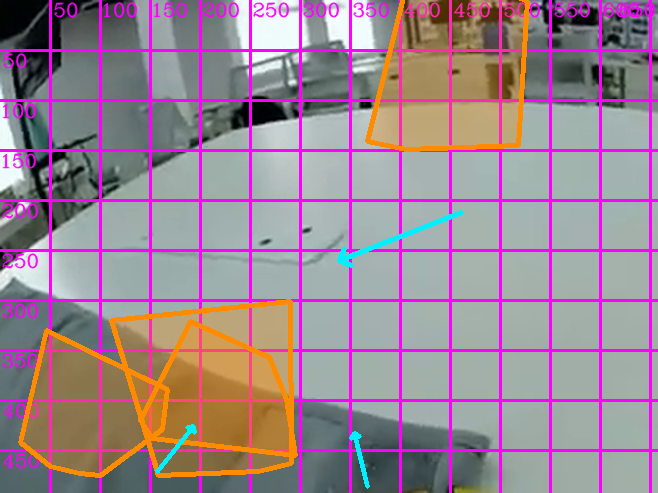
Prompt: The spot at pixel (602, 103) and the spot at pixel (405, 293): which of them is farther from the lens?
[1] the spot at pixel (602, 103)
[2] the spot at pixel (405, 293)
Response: 1

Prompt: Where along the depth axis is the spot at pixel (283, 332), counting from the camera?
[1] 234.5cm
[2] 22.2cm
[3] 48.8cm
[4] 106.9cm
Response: 2

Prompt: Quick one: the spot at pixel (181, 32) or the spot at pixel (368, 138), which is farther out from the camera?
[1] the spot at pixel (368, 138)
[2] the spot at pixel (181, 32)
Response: 2

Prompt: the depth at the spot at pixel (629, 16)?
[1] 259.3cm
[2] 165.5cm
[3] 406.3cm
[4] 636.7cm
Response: 3

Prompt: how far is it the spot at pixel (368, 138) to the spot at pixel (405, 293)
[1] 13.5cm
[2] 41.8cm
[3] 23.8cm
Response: 2

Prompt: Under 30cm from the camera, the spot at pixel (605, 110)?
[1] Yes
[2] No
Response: 2

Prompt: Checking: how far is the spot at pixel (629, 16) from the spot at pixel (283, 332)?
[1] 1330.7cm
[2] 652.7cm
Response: 2

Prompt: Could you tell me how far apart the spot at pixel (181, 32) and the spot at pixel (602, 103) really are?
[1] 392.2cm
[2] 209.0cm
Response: 1

